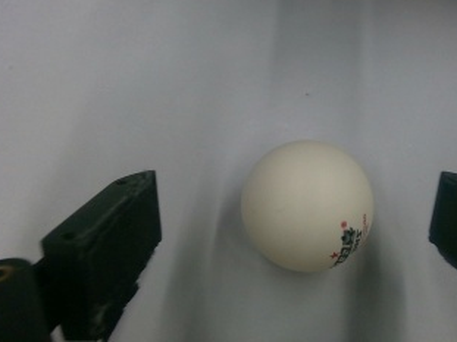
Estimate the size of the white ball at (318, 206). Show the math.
Actual span ≈ 3.8 cm
Edges: (241, 206), (372, 206)
Span in pixels = 372 - 241 = 131 px
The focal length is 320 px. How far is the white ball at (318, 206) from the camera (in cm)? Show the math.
Depth = focal length * actual span / span in pixels = 320 * 3.8 / 131 = 9.3 cm
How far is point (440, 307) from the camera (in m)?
0.111
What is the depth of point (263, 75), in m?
0.151
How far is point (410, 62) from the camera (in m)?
0.156
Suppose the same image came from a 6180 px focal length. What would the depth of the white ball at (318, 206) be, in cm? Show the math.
Depth = focal length * actual span / span in pixels = 6180 * 3.8 / 131 = 179.3 cm
